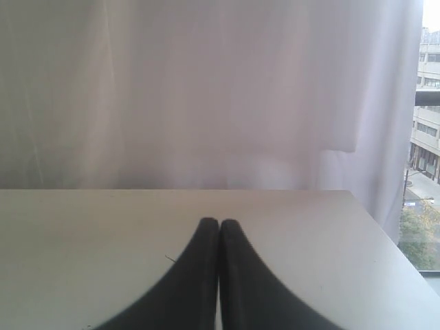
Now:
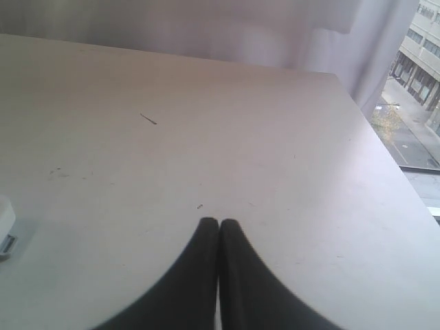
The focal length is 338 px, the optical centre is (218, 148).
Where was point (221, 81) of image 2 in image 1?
[239, 211]
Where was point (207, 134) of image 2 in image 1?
hidden
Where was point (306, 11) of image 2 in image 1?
[309, 138]
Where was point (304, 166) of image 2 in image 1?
[333, 298]
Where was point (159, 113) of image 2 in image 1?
hidden
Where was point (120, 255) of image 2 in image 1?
out of view
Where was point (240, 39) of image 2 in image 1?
[253, 168]
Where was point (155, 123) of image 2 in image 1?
hidden
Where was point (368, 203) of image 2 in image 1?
out of view
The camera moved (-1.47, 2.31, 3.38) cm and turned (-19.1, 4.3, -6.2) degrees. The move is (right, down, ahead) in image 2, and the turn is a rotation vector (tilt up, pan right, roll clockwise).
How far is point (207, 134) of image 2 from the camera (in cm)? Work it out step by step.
In image 1: hidden, so can't triangulate
Estimated depth ≈ 44.8 cm
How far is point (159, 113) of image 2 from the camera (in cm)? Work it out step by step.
In image 1: hidden, so can't triangulate
Estimated depth ≈ 48.1 cm
